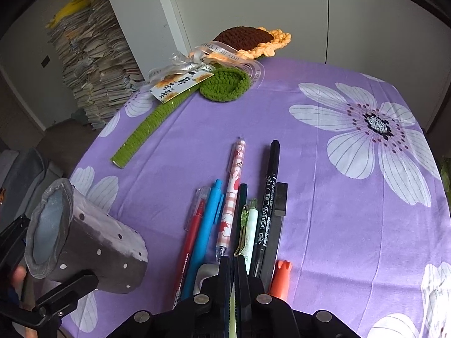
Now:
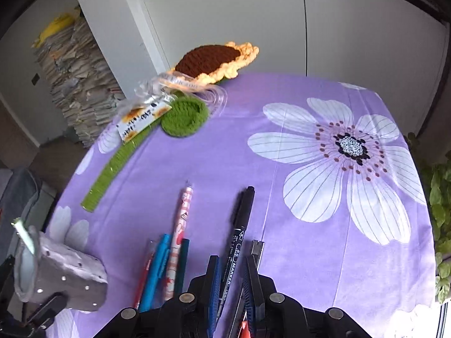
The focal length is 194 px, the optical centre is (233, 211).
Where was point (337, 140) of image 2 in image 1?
[365, 118]
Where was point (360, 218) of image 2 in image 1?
[391, 180]
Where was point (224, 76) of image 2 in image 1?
[263, 54]
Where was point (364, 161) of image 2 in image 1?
[389, 137]
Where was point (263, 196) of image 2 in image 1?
[310, 154]
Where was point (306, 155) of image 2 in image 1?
[342, 126]
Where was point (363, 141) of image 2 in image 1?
[387, 122]
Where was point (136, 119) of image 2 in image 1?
[173, 84]
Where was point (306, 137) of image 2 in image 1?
[339, 112]
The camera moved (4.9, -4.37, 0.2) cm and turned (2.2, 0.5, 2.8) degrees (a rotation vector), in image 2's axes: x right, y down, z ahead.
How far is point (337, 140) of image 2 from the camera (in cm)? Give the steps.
Match in image 1: (365, 118)
Lens distortion: too large to triangulate
Estimated depth ≈ 21.1 cm
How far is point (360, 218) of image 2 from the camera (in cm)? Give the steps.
Match in image 1: (391, 180)
Lens distortion: too large to triangulate
Estimated depth ≈ 16.2 cm
